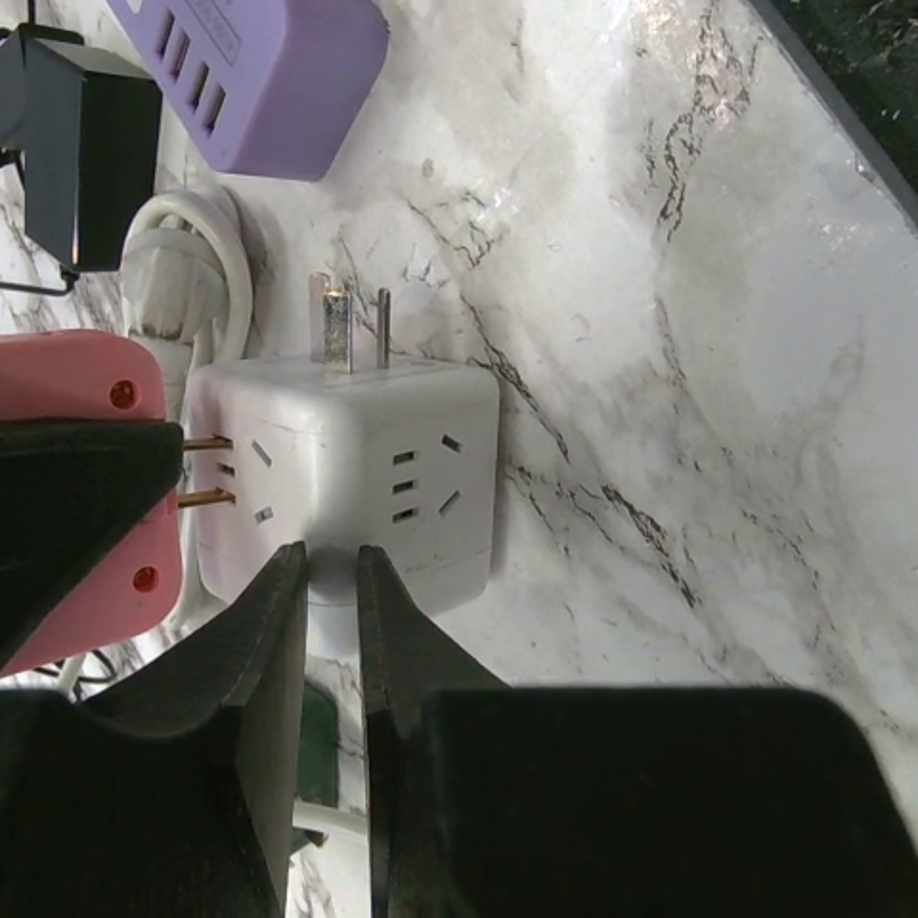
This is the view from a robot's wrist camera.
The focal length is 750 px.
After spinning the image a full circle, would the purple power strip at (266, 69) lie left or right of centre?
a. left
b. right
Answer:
a
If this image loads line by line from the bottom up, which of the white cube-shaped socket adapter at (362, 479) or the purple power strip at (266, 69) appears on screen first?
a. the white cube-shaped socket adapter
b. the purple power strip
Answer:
a
